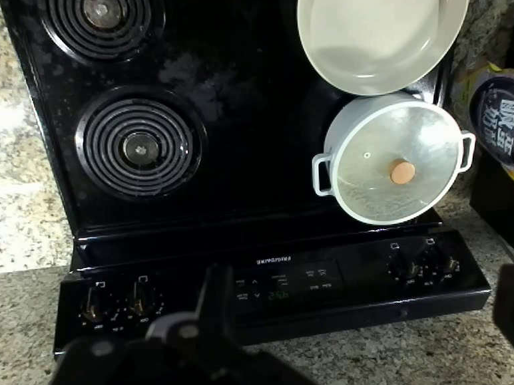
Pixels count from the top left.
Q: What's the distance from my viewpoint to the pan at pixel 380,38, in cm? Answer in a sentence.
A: In camera coordinates, the pan at pixel 380,38 has a depth of 82.2 centimeters.
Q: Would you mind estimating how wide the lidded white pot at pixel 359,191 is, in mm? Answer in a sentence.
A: From the image, the width of the lidded white pot at pixel 359,191 is estimated at 243 millimeters.
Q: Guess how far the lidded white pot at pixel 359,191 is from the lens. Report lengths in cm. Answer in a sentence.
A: The lidded white pot at pixel 359,191 has a depth from the camera of 87.6 centimeters.
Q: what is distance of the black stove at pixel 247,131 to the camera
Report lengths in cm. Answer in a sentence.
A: The estimated depth of the black stove at pixel 247,131 from the camera is 87.8 centimeters.
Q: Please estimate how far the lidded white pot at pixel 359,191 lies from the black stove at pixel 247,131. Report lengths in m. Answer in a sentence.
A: From the lidded white pot at pixel 359,191 to the black stove at pixel 247,131 it is 0.229 meters.
